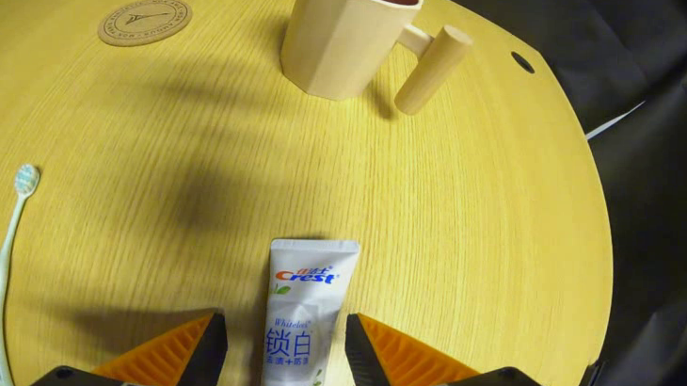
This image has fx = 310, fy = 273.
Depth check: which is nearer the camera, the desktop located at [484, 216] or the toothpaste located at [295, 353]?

The toothpaste

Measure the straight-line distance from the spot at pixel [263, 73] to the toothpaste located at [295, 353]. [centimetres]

20.5cm

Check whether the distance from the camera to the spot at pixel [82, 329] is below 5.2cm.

No

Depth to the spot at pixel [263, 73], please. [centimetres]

20.3cm

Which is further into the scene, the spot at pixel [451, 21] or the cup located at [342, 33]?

The spot at pixel [451, 21]

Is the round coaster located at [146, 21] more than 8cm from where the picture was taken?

Yes

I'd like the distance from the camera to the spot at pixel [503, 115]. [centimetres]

30.3cm

